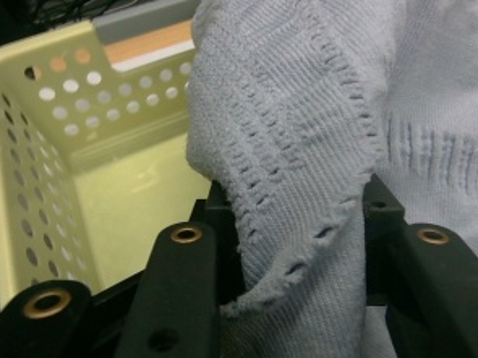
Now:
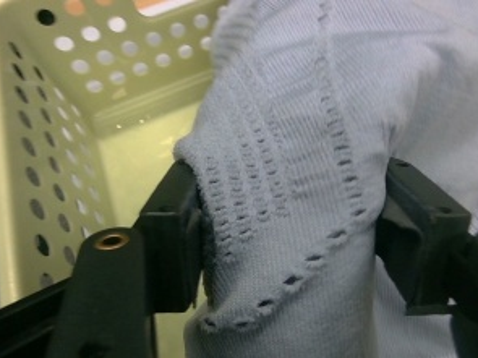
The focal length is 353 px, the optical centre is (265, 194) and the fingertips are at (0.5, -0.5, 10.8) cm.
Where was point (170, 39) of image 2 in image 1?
[140, 89]
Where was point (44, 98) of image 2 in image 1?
[29, 139]
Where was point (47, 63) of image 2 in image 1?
[31, 111]
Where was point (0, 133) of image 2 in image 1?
out of view
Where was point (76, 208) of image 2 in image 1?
[57, 230]
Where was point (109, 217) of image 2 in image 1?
[84, 241]
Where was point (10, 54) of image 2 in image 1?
[2, 102]
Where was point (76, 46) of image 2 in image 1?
[57, 96]
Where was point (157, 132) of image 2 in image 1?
[127, 168]
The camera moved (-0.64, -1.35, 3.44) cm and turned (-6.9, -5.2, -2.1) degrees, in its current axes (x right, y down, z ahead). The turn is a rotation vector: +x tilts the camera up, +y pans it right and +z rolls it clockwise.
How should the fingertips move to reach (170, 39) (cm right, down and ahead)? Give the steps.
Same point in image 1: (140, 89)
Lens distortion: small
Without the rotation = (140, 89) rotated by (6.9, 5.2, 2.1) degrees = (175, 40)
Shift in x = 175 - 170 = 5 px, too small to triangulate
Depth by eye: about 21.1 cm
Right of the camera = (x - centre x) * depth / focal length = (170 - 265) * 21.1 / 353 = -5.7 cm
Down from the camera = (y - centre y) * depth / focal length = (39 - 194) * 21.1 / 353 = -9.3 cm
Offset = (right, down, depth) - fingertips = (-5.7, -9.3, 21.1) - (0.5, -0.5, 10.8) = (-6.2, -8.8, 10.3) cm
Between the fingers? no
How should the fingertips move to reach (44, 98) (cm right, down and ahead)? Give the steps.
Same point in image 1: (29, 139)
Lens distortion: small
Without the rotation = (29, 139) rotated by (6.9, 5.2, 2.1) degrees = (70, 91)
Shift in x = 70 - 44 = 26 px
Pixels from centre = 70 - 265 = -195 px
Depth = (focal length * move right - pixels from centre * move ahead) / shift = (353 * (-0.64) - (-195) * 3.44) / 26 = (-225.92 - (-670.8)) / 26 = 444.88 / 26 = 17.1 cm
Right of the camera = (x - centre x) * depth / focal length = (44 - 265) * 17.1 / 353 = -10.7 cm
Down from the camera = (y - centre y) * depth / focal length = (98 - 194) * 17.1 / 353 = -4.7 cm
Offset = (right, down, depth) - fingertips = (-10.7, -4.7, 17.1) - (0.5, -0.5, 10.8) = (-11.2, -4.2, 6.3) cm
Between the fingers? no
